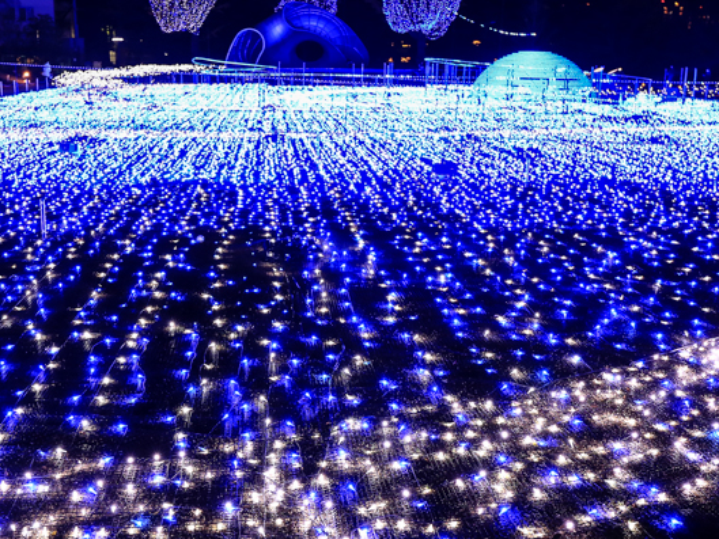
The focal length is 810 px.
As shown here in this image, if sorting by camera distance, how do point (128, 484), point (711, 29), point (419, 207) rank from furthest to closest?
point (711, 29)
point (419, 207)
point (128, 484)

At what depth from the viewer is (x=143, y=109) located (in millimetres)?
22843

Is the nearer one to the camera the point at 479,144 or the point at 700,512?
the point at 700,512

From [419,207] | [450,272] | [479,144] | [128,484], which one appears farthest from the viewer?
[479,144]

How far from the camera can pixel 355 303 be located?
5682mm

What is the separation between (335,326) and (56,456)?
223cm

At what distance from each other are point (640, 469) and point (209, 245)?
472cm

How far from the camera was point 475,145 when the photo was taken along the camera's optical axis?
1544cm

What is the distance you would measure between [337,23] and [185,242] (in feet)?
135

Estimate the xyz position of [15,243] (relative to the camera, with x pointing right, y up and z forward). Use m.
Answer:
(-3.12, 0.24, 7.11)

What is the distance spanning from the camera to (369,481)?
3.23m

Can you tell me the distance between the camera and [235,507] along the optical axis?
9.77 feet

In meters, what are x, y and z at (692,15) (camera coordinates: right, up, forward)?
(23.37, 17.86, 60.89)

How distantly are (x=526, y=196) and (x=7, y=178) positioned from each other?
22.5 feet

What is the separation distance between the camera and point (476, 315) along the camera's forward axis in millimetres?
5496

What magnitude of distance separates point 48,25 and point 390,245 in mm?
39175

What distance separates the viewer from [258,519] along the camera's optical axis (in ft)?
9.54

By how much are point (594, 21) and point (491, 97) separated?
2512cm

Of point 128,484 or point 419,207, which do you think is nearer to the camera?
point 128,484

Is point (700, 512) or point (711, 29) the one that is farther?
point (711, 29)

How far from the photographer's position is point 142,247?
23.3ft

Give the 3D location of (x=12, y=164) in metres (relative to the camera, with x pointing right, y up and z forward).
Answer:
(-5.22, 1.58, 11.87)

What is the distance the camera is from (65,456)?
3.29 m
